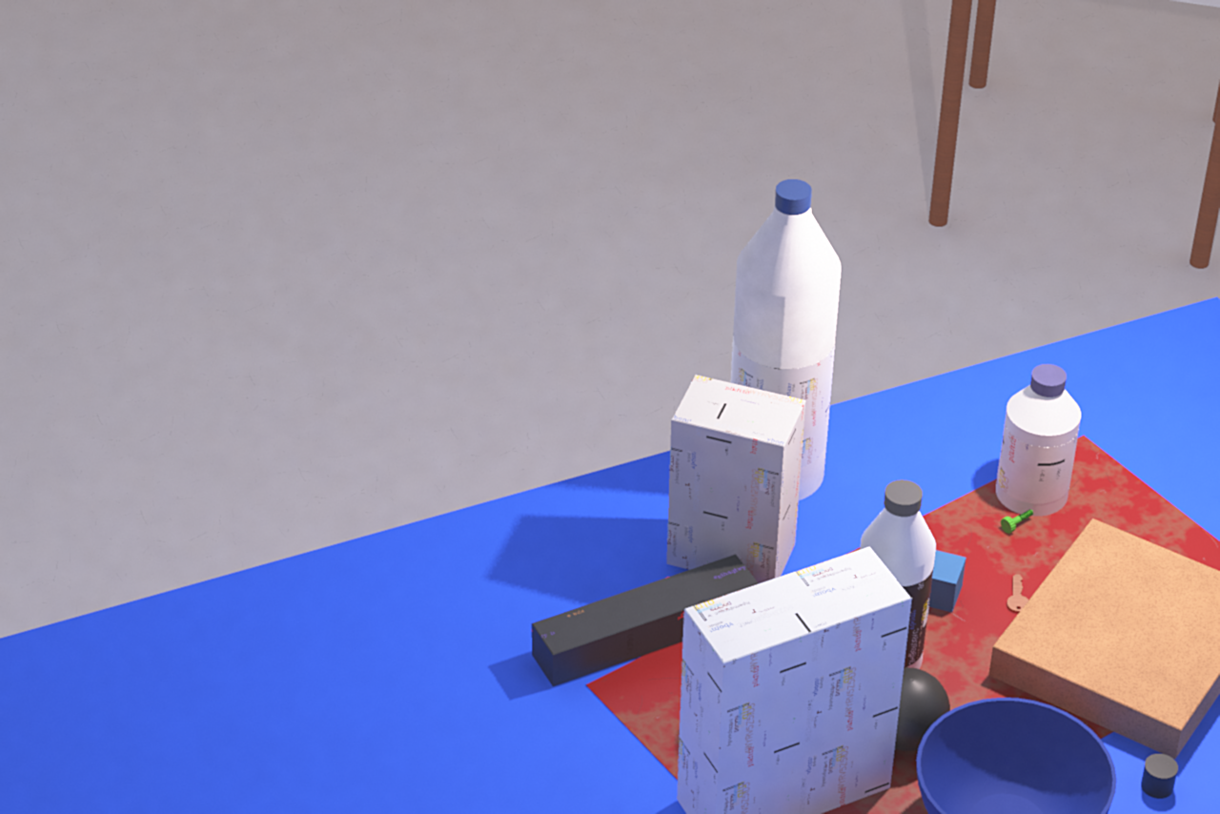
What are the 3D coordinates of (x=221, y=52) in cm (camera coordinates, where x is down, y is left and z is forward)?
(-56.3, 61.8, 427.2)

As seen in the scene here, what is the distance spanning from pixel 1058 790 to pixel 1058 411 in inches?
14.30

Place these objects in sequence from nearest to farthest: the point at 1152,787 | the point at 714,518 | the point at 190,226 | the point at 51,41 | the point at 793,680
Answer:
the point at 793,680 → the point at 1152,787 → the point at 714,518 → the point at 190,226 → the point at 51,41

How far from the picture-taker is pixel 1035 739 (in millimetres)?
2129

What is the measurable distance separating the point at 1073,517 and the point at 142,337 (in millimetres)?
1712

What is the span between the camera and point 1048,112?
4.165m

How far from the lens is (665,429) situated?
140.80 inches

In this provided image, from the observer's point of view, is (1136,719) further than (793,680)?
Yes

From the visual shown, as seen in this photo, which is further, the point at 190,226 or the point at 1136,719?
the point at 190,226

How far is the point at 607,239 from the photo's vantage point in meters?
3.900

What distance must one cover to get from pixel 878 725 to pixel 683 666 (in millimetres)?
169

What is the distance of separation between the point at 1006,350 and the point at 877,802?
1672 mm

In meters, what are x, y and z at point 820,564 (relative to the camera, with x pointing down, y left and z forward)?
(0.119, -0.158, 2.025)

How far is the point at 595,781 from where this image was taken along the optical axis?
2.138m

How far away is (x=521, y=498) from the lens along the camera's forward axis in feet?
7.853

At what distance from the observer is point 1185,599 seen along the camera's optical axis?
2.252 meters

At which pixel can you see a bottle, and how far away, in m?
(1039, 444), 2.328 m

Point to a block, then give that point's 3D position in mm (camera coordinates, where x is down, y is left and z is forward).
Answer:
(946, 580), at (147, -284, 2268)

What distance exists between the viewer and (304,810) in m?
2.111
